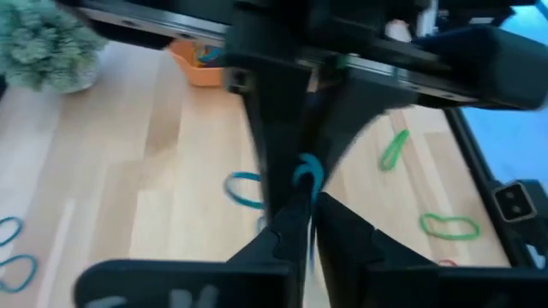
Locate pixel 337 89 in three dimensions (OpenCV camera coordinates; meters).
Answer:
(0.023, -0.025, 0.103)

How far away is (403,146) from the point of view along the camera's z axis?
41.5 centimetres

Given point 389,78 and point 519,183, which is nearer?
point 389,78

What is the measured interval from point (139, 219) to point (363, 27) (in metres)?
0.356

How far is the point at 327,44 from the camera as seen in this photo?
0.104 metres

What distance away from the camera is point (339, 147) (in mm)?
114

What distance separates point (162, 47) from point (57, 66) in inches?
13.20

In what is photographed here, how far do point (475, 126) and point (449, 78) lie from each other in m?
0.389

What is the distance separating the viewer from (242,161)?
0.398 m

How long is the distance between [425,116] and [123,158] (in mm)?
466

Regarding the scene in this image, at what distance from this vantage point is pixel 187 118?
43.0cm

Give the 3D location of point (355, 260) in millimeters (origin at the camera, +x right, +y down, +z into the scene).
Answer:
(17, 23, 61)

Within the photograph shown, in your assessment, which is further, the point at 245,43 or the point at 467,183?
the point at 467,183

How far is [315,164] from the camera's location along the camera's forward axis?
4.45 inches

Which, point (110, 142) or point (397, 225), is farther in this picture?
point (110, 142)

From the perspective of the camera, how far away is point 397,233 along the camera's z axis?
35.5 centimetres

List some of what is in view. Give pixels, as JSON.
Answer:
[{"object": "blue band", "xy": [306, 174]}]

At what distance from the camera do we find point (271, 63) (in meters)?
0.091
